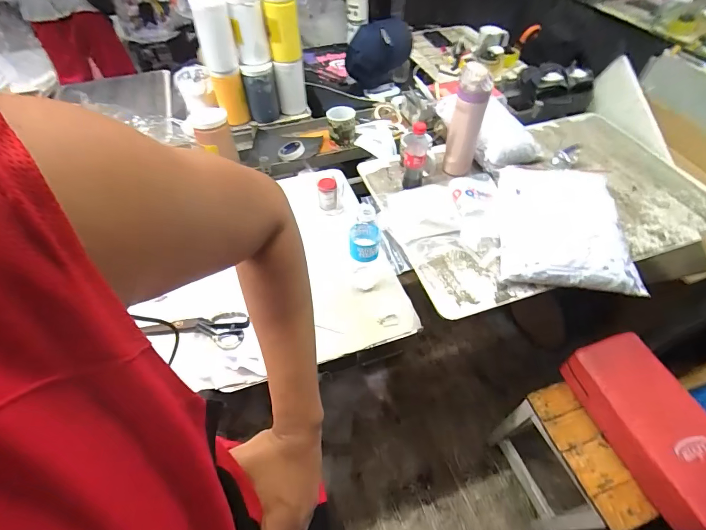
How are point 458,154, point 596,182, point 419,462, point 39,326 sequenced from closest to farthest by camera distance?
point 39,326 → point 596,182 → point 458,154 → point 419,462

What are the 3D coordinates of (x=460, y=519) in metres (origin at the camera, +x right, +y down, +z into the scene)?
(0.345, 0.819, 1.173)

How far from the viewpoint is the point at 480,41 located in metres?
1.434

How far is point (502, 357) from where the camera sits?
1484 mm

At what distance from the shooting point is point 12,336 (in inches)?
4.98

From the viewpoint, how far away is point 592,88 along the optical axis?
1.251 m

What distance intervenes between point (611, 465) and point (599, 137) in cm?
92.4

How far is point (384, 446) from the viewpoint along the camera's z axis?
51.77 inches

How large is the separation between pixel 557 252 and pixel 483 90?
0.412 m

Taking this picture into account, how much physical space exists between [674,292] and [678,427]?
1.882 feet

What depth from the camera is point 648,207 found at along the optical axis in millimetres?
937

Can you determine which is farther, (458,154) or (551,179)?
(458,154)

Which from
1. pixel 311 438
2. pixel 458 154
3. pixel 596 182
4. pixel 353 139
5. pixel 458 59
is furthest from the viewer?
pixel 458 59

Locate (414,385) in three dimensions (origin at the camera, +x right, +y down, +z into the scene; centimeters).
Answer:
(24.9, 48.6, 147.5)

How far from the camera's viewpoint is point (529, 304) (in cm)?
140.8

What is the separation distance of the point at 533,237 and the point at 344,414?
924 millimetres

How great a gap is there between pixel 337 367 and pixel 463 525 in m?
0.647

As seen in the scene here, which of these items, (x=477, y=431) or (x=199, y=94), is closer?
(x=199, y=94)

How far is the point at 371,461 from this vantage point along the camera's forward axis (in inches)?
50.29

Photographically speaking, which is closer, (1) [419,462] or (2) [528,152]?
(2) [528,152]

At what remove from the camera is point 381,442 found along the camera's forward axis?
1316mm

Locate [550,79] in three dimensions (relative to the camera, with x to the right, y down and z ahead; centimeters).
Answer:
(65.3, -61.6, 120.8)

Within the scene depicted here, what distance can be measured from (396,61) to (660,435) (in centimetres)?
132.5
